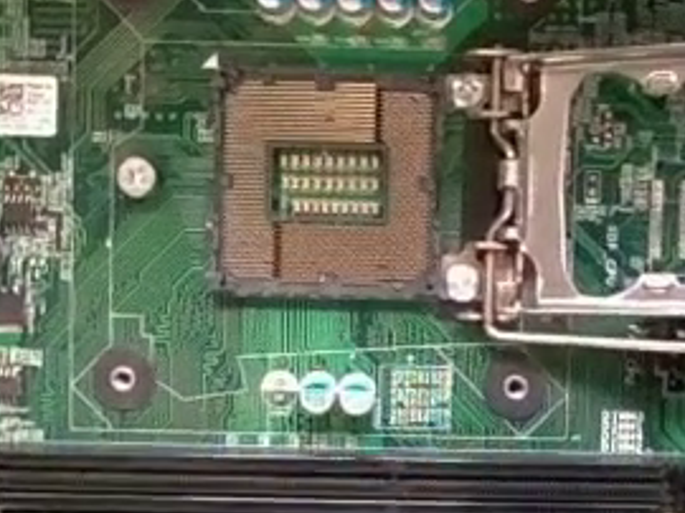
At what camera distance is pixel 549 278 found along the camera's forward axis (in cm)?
18.3

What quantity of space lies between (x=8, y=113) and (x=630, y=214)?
0.388 feet

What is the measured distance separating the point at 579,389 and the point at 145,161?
0.09 meters

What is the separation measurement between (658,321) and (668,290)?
12 mm

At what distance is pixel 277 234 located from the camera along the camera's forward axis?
19.0cm

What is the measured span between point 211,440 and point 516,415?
58 millimetres

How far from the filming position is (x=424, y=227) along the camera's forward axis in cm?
18.9

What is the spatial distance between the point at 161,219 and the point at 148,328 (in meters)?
0.02

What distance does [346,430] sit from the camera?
0.621 feet

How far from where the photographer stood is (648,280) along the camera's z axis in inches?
6.90

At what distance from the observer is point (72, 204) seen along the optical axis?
19.1 cm

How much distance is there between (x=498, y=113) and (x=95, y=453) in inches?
3.83

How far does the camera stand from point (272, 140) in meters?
0.19

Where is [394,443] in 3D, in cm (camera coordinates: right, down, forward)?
(1.0, 3.6, 19.0)

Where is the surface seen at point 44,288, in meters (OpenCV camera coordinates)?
(-0.056, 0.006, 0.191)

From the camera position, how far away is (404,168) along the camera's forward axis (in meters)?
0.19

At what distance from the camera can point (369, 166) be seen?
191mm

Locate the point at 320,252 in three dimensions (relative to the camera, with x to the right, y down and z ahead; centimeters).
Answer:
(-0.4, 0.0, 18.9)
